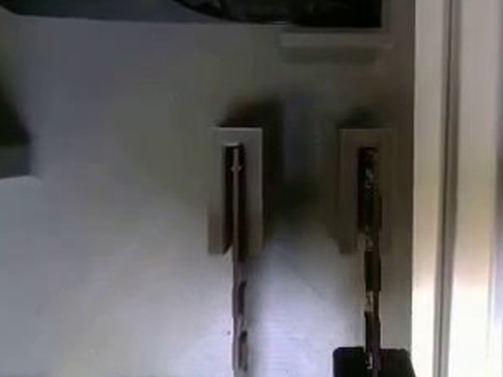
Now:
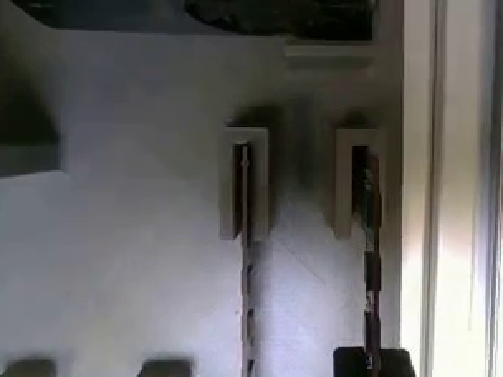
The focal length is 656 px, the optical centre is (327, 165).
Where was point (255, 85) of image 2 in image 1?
[249, 80]
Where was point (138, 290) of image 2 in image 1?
[118, 309]
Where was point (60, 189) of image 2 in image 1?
[31, 197]
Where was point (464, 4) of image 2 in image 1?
out of view
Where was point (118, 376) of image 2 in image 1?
out of view
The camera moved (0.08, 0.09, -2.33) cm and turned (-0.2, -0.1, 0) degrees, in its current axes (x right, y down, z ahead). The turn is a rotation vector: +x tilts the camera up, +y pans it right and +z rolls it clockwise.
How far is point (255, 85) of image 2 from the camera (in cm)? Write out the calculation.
Match in image 1: (249, 80)
Lens distortion: small
With the camera's turn undone = (249, 80) rotated by (0.2, 0.1, 0) degrees = (250, 78)
Disparity in y = 78 - 85 = -7 px, too small to triangulate
Depth by eye ~ 22.0 cm
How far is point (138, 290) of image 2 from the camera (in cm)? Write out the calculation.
Match in image 1: (118, 309)
Lens distortion: small
With the camera's turn undone = (118, 309) rotated by (0.2, 0.1, 0) degrees = (119, 307)
Disparity in x = 119 - 138 = -19 px
Pixels from centre = 119 - 327 = -208 px
Depth = (focal length * move right - pixels from centre * move ahead) / disparity = (656 * 0.08 - (-208) * (-2.33)) / (-19) = (52.48 - 484.64) / (-19) = -432.16 / (-19) = 22.7 cm
